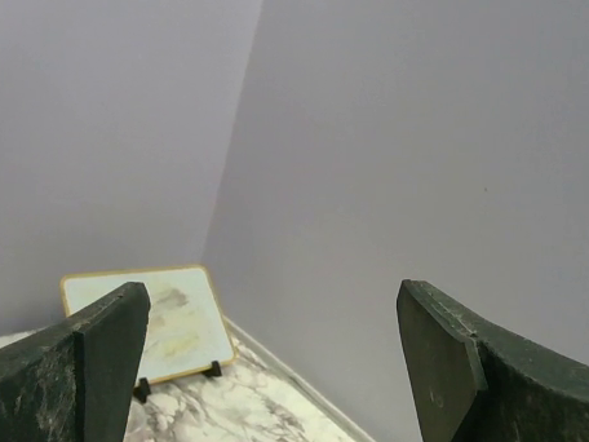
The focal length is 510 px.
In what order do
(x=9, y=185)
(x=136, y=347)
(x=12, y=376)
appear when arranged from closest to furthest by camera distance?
(x=12, y=376)
(x=136, y=347)
(x=9, y=185)

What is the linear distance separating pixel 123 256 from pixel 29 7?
0.498 meters

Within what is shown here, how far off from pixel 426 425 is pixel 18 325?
1.001 m

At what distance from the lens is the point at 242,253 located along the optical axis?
44.61 inches

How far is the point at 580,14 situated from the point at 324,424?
29.98 inches

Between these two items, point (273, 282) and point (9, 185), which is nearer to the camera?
point (9, 185)

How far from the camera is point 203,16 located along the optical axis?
3.139 feet

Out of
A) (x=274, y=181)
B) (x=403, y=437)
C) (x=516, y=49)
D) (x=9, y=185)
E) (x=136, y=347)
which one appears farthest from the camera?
(x=274, y=181)

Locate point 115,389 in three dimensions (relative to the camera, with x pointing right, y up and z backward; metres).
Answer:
(-0.042, -0.040, -0.119)

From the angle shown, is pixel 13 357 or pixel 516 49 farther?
pixel 516 49

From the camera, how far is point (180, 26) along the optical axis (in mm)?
932

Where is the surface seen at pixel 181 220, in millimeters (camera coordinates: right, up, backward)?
(-251, 1, -1130)

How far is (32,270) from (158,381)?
1.019ft

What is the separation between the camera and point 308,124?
98.2 centimetres

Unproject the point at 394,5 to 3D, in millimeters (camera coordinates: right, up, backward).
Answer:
(166, 356, -842)

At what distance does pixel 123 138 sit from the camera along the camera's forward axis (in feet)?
3.106

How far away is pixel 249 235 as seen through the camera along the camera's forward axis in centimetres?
111.2

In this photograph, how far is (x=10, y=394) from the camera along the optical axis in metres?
0.075

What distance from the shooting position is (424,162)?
828 millimetres

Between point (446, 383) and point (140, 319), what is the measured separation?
83 millimetres

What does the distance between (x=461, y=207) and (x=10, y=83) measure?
2.357 feet

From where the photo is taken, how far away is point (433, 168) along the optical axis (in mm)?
819
